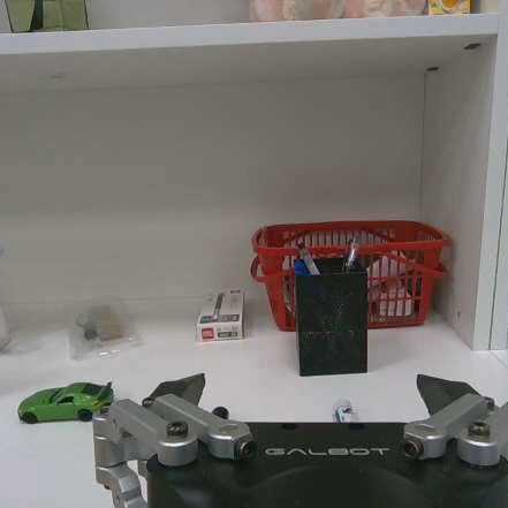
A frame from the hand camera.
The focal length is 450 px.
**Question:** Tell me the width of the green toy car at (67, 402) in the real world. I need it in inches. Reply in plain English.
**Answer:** From the image, the width of the green toy car at (67, 402) is estimated at 1.2 in.

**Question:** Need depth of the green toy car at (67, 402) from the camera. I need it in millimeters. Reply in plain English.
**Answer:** From where the picture was taken, the green toy car at (67, 402) is about 404 mm away.

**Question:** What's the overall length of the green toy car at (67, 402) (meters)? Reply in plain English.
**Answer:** The true length of the green toy car at (67, 402), not its pixel size, is 0.086 m.

